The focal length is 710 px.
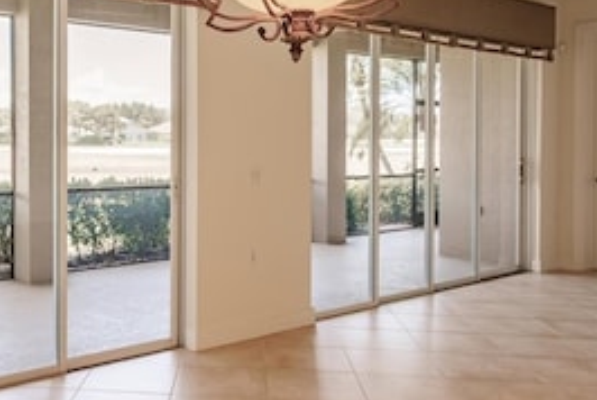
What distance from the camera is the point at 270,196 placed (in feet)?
15.5

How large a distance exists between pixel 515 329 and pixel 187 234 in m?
2.43

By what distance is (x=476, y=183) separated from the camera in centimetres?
722

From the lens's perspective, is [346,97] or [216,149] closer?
[216,149]

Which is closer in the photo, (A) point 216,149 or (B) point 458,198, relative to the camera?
(A) point 216,149

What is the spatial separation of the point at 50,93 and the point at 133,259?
3.75 feet

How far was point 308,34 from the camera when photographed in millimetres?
1945

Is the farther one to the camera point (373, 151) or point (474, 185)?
point (474, 185)

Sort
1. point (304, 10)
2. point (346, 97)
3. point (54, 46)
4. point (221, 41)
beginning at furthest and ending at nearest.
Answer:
point (346, 97) → point (221, 41) → point (54, 46) → point (304, 10)

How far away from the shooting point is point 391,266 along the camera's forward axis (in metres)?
6.29

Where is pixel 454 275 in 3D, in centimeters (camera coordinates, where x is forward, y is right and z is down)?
(690, 131, 63)

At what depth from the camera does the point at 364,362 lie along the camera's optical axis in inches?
173

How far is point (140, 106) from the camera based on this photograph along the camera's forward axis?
4.06 metres

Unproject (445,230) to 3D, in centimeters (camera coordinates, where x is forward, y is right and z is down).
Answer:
(711, 128, 25)

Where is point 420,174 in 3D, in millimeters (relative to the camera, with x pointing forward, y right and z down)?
(6458, 985, -246)

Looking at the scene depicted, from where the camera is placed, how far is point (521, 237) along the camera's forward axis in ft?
24.9

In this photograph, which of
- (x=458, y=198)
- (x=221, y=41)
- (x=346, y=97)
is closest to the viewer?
(x=221, y=41)

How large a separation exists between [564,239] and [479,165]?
1.24m

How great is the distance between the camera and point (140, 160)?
4112 mm

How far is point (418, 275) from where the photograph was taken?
6.48 meters

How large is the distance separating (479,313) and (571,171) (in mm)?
2511

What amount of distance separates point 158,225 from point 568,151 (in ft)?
15.7

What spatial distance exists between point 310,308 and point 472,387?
1311 mm
